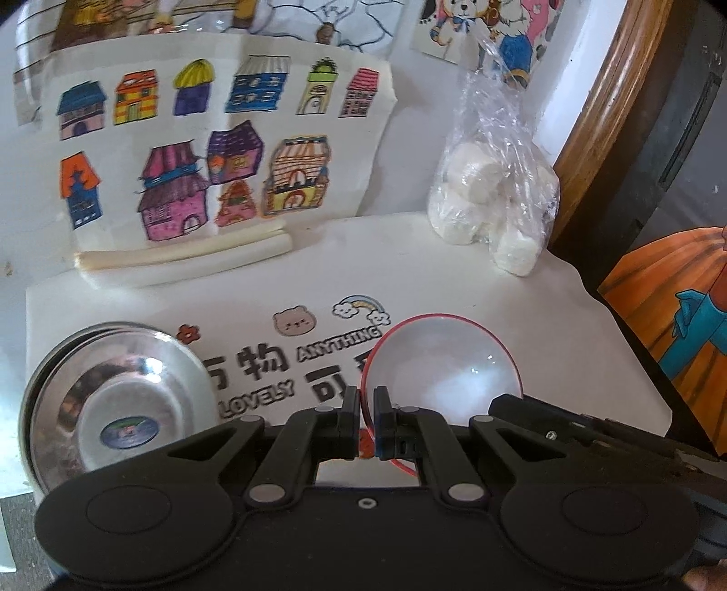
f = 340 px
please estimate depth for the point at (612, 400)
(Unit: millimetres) 347
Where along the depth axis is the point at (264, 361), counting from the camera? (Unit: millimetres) 275
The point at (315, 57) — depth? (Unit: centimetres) 25.7
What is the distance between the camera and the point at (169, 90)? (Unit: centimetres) 20.9
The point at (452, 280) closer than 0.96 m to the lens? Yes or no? yes
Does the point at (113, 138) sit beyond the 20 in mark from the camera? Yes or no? no
